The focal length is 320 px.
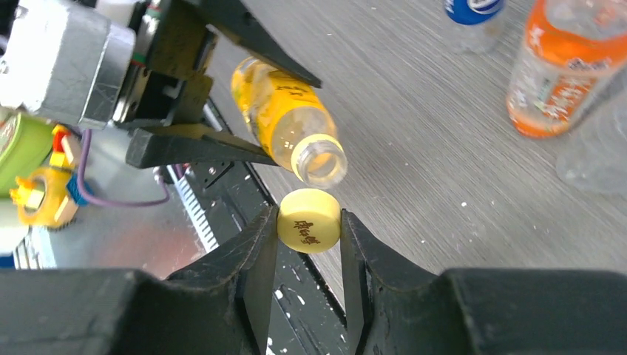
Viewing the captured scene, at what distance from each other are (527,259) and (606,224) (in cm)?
7.6

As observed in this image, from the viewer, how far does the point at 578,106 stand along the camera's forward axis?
0.862 ft

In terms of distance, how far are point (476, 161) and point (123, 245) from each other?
58.8 centimetres

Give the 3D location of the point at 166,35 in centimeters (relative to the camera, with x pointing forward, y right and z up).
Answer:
(16.5, -7.7, 7.5)

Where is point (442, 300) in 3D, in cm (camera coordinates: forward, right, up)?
(3.3, 1.3, -1.3)

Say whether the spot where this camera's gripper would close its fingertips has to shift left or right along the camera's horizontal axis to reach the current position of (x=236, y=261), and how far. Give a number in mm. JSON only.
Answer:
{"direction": "left", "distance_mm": 17}

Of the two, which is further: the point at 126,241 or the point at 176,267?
the point at 126,241

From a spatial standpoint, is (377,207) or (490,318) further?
(377,207)

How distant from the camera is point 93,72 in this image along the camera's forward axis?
11.3 cm

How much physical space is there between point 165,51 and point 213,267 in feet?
0.47

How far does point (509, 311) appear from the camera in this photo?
0.03m

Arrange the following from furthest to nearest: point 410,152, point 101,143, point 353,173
point 101,143 → point 353,173 → point 410,152

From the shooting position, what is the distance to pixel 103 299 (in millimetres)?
32

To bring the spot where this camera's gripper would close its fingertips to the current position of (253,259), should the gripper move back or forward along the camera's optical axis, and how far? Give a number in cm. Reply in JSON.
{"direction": "back", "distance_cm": 6.4}

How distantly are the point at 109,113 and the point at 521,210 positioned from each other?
0.37 metres

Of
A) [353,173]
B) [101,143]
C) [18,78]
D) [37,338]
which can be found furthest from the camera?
[101,143]

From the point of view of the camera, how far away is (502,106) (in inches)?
14.30

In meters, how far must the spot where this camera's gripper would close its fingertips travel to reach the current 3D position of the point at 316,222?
0.02

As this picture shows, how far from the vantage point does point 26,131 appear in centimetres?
67.4

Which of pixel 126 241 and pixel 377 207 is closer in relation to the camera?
pixel 377 207

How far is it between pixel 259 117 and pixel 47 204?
63.7 cm

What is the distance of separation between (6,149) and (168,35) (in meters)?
0.73

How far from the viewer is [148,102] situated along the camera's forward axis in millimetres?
201

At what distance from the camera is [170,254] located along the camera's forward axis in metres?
0.52

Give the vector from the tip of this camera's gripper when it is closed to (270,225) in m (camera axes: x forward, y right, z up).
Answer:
(-0.031, -0.014, 0.000)

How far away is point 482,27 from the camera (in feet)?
1.11

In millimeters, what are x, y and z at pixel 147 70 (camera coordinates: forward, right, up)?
(173, -91, 59)
